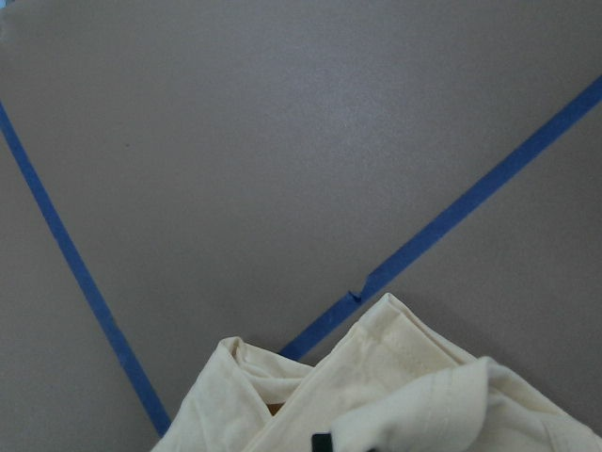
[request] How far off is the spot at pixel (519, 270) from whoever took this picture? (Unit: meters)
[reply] approx. 0.214 meters
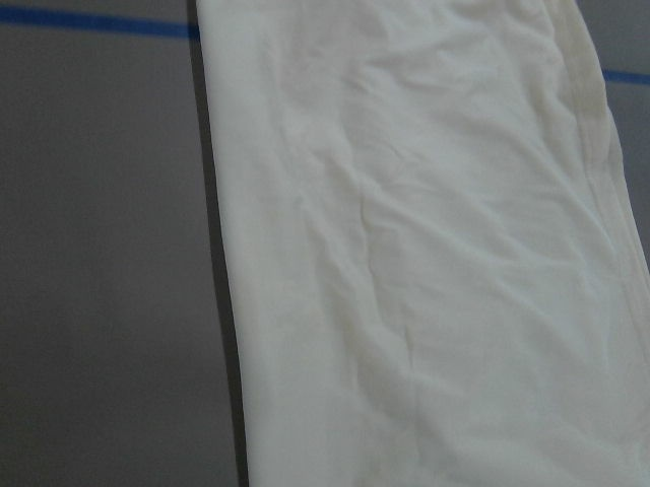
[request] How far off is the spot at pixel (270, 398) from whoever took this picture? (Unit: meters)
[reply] approx. 0.228 meters
